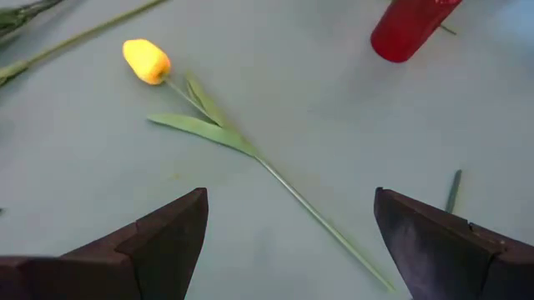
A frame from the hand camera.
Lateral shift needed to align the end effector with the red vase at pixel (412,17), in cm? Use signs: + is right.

14.4

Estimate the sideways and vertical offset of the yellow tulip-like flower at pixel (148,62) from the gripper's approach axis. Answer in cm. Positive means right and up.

-12.2, 4.9

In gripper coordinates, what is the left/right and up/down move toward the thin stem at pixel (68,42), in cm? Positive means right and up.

-21.6, 6.8

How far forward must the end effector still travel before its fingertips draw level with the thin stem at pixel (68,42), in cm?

19.7

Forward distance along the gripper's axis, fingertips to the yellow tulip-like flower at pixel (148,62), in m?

0.165

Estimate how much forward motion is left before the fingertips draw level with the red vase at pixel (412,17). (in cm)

22.6

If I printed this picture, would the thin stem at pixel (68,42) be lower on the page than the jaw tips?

no

